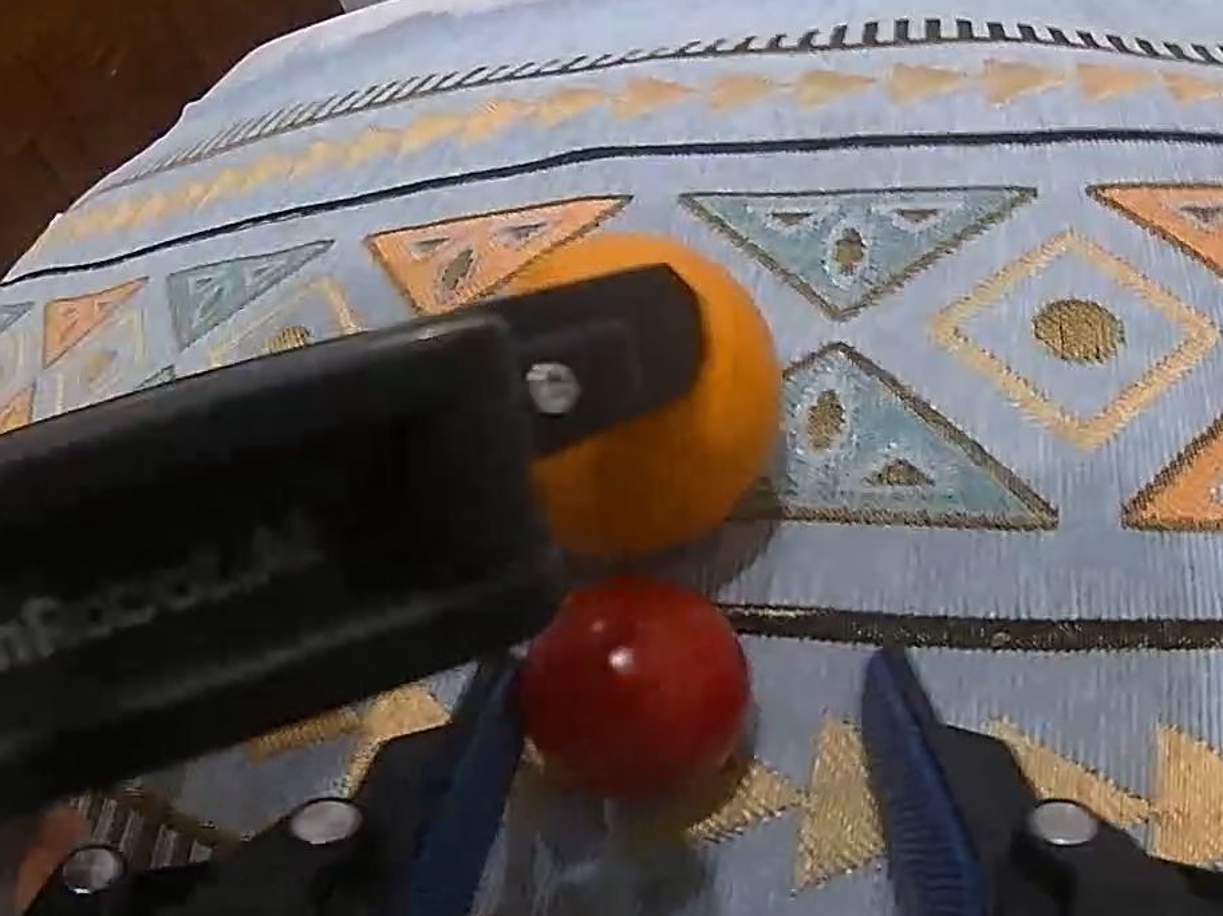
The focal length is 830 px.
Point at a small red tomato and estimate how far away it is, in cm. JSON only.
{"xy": [634, 691], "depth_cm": 10.6}
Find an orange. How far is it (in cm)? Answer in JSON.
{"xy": [657, 480], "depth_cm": 12.3}
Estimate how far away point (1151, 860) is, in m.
0.07
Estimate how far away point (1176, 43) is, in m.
0.22
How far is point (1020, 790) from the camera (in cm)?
8.5
